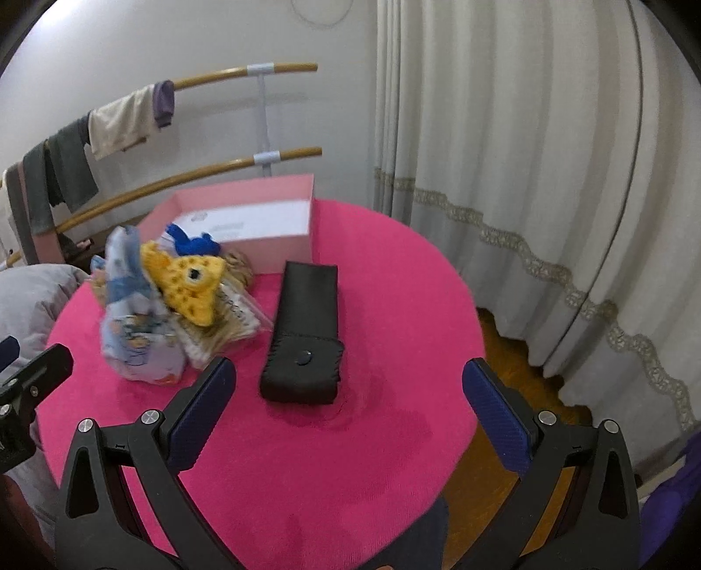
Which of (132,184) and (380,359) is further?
(132,184)

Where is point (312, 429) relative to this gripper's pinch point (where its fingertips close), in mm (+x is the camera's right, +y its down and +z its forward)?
(-26, 67, 41)

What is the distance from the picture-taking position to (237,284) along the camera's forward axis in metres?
0.256

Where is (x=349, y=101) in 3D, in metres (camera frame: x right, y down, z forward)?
(0.015, -1.181, 1.485)

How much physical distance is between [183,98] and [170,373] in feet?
5.167

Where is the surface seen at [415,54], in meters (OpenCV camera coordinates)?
(0.366, -1.228, 1.035)

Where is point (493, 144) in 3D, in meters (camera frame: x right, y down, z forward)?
(0.604, -0.571, 0.901)

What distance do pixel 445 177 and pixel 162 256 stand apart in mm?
1340

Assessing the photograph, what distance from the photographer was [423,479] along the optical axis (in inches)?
5.44

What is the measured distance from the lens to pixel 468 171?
42.08 inches

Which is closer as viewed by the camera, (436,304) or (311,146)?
(436,304)

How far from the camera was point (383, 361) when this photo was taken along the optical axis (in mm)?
220

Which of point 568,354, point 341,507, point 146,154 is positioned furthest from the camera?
point 146,154

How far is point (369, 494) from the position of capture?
132mm

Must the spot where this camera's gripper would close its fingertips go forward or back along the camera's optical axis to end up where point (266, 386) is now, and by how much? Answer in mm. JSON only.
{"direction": "forward", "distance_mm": 48}

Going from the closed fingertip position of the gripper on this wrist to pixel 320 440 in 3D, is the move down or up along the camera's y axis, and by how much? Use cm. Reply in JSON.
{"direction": "down", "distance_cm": 7.3}

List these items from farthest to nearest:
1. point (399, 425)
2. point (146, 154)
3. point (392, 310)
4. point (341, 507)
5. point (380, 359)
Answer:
point (146, 154)
point (392, 310)
point (380, 359)
point (399, 425)
point (341, 507)

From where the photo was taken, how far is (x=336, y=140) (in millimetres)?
1631

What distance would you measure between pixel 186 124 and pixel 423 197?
1413 millimetres

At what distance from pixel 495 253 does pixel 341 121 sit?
1254 millimetres

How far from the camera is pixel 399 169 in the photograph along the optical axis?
1.451 m

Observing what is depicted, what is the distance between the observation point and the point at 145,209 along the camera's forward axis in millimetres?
1278

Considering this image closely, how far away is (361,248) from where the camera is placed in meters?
0.364

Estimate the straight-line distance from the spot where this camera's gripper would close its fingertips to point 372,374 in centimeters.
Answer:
9.1

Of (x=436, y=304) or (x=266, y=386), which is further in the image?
(x=436, y=304)

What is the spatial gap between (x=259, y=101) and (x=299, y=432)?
145.9 centimetres

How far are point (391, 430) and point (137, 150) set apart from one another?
5.768 feet
